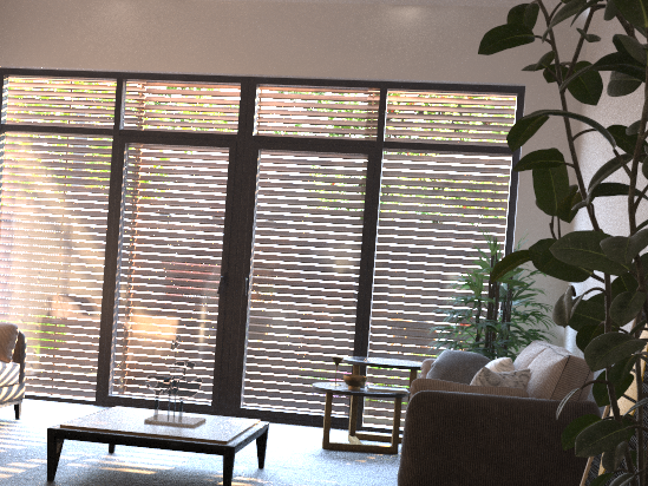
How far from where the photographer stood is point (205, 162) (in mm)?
9041

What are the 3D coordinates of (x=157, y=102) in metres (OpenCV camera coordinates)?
(-1.45, -1.22, 9.12)

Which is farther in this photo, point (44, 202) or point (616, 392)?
point (44, 202)

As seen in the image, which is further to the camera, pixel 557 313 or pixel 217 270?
pixel 217 270

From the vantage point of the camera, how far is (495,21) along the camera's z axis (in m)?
8.64

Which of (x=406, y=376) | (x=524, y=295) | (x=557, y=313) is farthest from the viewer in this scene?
(x=406, y=376)

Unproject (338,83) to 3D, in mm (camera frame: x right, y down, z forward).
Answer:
(112, -1328, 8869)

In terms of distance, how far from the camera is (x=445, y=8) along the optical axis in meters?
8.69

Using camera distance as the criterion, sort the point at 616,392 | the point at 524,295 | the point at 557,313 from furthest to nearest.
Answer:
the point at 524,295 → the point at 616,392 → the point at 557,313

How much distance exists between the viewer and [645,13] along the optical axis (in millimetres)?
2116

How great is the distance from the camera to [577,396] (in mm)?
5238

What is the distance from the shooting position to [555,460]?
5.11 metres

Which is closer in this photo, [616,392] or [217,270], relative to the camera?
[616,392]

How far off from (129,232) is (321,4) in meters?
2.53

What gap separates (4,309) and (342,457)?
3.70 meters

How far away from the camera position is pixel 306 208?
8.92 metres

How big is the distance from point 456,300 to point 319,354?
1657 mm

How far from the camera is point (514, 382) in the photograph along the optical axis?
555 cm

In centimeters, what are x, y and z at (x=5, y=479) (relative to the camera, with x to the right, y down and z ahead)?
(-173, 128, 550)

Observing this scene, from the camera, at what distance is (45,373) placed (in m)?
9.11

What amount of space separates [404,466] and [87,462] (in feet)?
6.82

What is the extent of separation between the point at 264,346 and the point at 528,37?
608 centimetres

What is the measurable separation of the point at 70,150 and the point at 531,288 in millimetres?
4164
